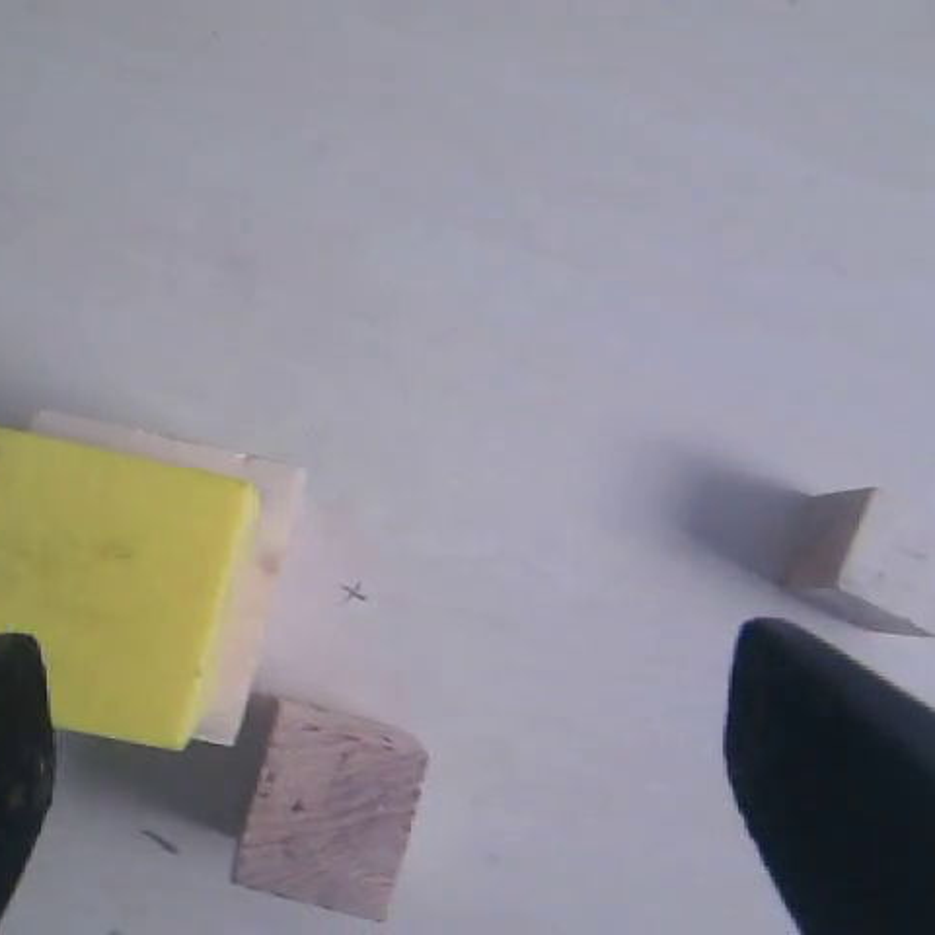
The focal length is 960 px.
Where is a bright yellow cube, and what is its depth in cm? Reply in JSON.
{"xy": [92, 550], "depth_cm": 21.1}
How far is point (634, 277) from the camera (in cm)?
37.9
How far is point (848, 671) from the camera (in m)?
0.102
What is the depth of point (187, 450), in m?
0.275
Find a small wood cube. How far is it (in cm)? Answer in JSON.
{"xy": [883, 563], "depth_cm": 32.9}
